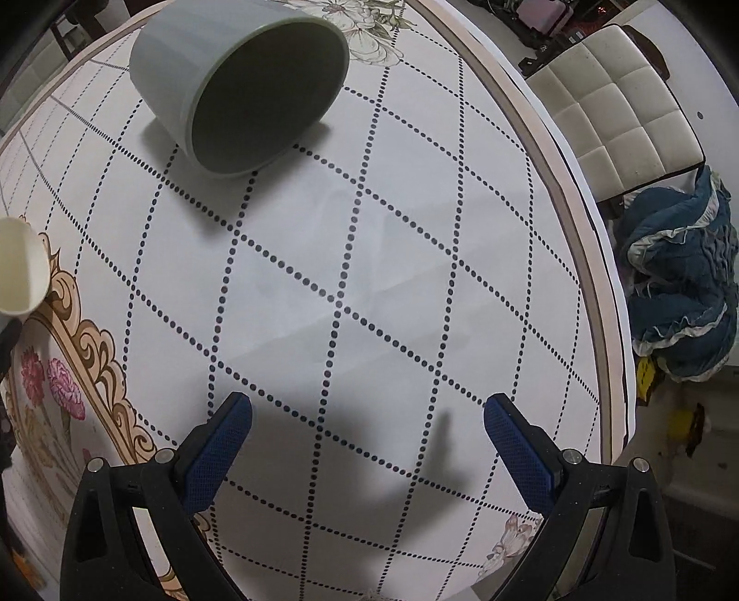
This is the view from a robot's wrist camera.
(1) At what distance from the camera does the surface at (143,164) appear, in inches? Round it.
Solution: The camera is separated from the surface at (143,164) by 4 in.
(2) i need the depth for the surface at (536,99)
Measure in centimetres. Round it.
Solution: The camera sees the surface at (536,99) at a depth of 17 cm.
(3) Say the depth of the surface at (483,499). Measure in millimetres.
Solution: The surface at (483,499) lies at roughly 148 mm from the camera.
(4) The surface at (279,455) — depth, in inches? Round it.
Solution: From the lens, the surface at (279,455) is about 5 in away.
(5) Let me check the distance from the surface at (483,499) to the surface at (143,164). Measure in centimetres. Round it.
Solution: The distance of the surface at (483,499) from the surface at (143,164) is about 30 cm.
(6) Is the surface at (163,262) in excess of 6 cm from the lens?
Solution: yes
